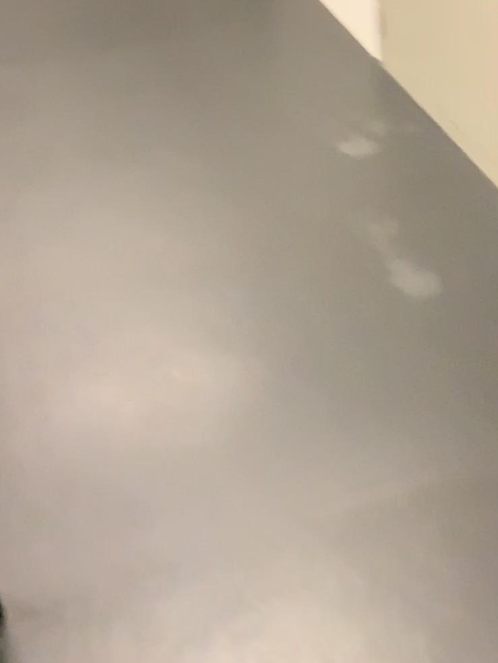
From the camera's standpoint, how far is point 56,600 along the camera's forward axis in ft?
6.05

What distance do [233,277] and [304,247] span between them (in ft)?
0.64

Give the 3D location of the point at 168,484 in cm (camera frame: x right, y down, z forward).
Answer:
(-14, 27, 201)

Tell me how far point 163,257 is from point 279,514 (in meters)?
0.89

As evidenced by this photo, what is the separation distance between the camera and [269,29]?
12.2 ft

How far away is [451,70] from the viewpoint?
9.27 ft

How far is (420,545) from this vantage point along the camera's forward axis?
182cm

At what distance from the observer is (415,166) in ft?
9.23

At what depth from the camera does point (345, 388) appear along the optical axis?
2.15 m

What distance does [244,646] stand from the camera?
1720mm

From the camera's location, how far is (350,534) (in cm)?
186

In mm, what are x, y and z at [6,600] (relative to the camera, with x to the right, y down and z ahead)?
(-389, 431, 1853)

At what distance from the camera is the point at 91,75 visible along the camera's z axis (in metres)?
3.56

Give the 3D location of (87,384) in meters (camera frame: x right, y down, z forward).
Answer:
(-0.33, 0.10, 2.27)
